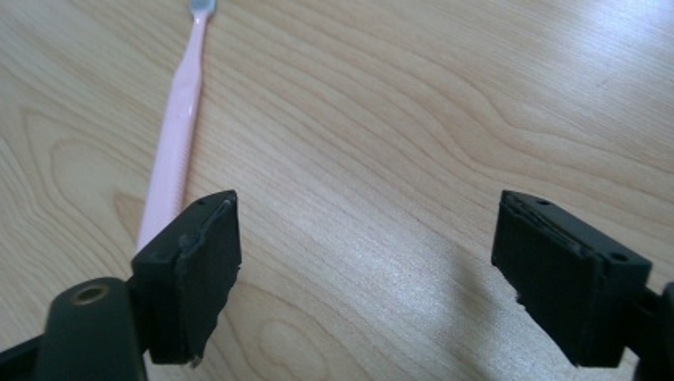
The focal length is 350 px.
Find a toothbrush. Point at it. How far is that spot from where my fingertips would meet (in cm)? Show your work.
Where the fingertips would meet: at (363, 210), depth ≈ 11.2 cm
Toothbrush: at (175, 135), depth ≈ 14.5 cm
Forward = object depth − fingertip depth = 14.5 − 11.2 = 3.3 cm
Right of the fingertips ≈ -7.6 cm
Down from the fingertips ≈ -2.9 cm
Total distance = √(forward² + right² + down²) = √(3.3² + (-7.6)² + (-2.9)²) = 8.8 cm
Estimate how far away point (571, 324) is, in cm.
6.6
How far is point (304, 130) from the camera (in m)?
0.14
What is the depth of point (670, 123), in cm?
14.0
